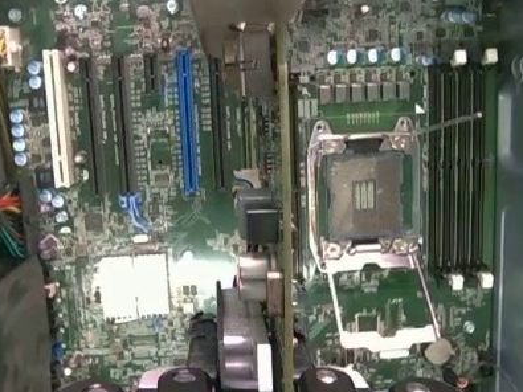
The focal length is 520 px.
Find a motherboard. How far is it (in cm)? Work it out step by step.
Pixel: (137, 139)
Opposite edges: (39, 206), (492, 160)
Size in pixels = sqrt((492 - 39)^2 + (206 - 160)^2) = 455 px
True size: about 30.3 cm
Distance = focal length * true size / size in pixels = 520 * 30.3 / 455 = 34.6 cm
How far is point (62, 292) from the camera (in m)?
0.35
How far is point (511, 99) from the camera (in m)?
0.33
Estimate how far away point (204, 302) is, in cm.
35.7
